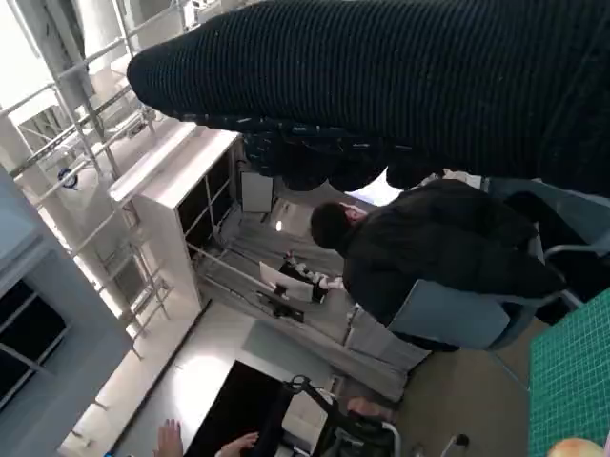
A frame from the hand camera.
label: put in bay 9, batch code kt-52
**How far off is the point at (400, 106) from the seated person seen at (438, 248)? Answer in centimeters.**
87.2

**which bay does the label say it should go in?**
bay 9

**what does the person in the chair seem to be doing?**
sitting and working at a desk

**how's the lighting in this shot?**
dim overall, with some bright spots

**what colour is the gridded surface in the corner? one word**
green

